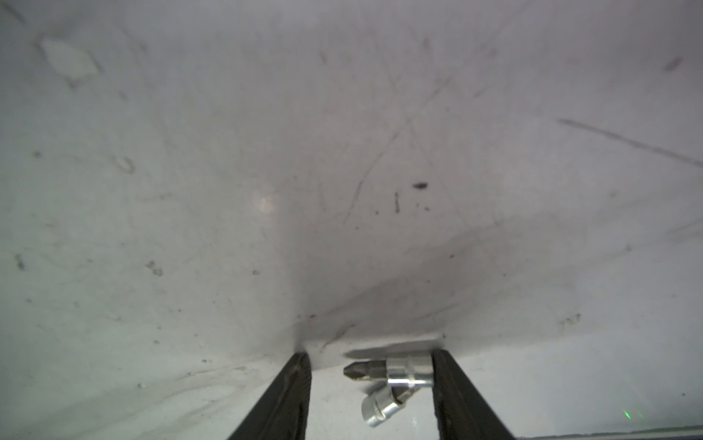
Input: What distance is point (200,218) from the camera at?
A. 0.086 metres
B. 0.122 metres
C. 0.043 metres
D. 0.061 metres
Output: D
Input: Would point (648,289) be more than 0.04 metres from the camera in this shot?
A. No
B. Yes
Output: B
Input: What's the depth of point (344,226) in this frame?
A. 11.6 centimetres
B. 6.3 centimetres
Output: B
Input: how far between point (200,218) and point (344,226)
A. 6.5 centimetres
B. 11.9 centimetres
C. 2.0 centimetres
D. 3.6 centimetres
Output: D
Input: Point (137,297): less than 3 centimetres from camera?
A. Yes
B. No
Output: B
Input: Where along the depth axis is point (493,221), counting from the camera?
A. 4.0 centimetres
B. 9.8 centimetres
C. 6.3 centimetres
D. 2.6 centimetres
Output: C
